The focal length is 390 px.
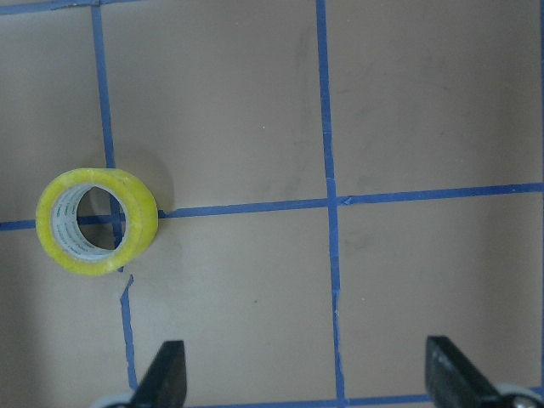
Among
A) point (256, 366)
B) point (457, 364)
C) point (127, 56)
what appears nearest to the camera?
point (457, 364)

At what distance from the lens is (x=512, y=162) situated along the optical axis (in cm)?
43.0

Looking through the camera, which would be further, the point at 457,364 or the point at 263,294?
the point at 263,294

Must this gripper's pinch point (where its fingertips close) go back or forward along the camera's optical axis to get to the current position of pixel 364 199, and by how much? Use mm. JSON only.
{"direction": "forward", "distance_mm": 278}

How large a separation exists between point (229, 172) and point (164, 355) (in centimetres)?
31.9

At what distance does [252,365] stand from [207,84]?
12.77 inches

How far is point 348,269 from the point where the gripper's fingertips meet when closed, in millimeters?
296

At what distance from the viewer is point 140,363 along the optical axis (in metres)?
0.463

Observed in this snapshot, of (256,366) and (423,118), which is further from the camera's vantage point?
(256,366)

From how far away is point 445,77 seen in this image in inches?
16.64

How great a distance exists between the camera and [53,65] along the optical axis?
1.413 ft

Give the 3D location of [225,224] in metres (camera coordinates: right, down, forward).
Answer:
(-0.058, 0.026, 0.445)

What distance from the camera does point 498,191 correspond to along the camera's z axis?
434 millimetres

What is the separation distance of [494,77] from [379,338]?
316mm

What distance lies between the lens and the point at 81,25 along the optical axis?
0.426 m

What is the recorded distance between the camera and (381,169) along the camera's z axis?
17.09 inches

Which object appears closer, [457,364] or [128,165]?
[457,364]

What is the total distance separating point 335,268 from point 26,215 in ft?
1.179

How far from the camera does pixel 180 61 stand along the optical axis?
427 millimetres

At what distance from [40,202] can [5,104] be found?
0.435ft

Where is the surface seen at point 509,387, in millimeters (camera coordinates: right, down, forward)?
(272, 217, 456)

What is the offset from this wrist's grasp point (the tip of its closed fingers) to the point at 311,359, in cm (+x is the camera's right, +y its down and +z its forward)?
(2.9, 12.5, 29.9)

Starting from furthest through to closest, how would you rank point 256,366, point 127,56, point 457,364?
1. point 256,366
2. point 127,56
3. point 457,364

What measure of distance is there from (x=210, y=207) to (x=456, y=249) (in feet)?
0.920

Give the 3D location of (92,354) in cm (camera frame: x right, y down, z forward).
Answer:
(-21.9, 18.2, 46.3)

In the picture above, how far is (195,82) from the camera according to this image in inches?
16.88

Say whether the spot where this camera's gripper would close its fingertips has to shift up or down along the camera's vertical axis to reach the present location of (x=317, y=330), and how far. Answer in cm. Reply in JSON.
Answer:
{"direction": "down", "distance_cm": 8.9}
